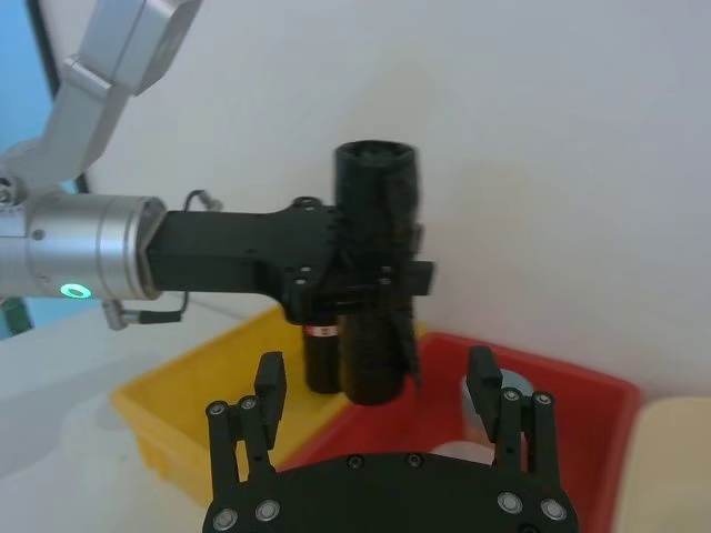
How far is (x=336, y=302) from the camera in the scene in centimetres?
21.5

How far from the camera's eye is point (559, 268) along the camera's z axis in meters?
0.34

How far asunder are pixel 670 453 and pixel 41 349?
669 mm

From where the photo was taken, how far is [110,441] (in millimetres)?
400

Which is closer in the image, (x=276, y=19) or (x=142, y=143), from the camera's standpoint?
(x=276, y=19)

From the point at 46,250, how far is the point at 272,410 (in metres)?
0.15

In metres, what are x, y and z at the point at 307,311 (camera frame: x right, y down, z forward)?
(-0.025, 0.022, 0.213)

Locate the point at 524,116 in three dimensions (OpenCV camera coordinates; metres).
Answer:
(0.125, -0.113, 0.325)

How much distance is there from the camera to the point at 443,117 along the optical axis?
364 millimetres

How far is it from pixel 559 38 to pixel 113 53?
273 millimetres

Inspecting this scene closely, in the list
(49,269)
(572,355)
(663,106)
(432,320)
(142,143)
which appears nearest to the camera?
(49,269)

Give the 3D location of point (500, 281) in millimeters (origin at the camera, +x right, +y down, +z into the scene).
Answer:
(124, 13, 380)

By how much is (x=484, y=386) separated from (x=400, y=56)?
308mm

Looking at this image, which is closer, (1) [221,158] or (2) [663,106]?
(2) [663,106]

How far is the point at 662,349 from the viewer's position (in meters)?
0.32

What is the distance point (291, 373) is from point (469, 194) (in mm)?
265

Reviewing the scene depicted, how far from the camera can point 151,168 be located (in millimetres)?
685

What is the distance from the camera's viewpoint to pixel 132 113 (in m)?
0.66

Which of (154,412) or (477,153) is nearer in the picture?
(477,153)

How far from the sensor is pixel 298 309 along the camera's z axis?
0.21m

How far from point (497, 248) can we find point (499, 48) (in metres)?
0.16

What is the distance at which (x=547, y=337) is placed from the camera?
14.52 inches

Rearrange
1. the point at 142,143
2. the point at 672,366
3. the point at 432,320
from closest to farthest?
the point at 672,366, the point at 432,320, the point at 142,143
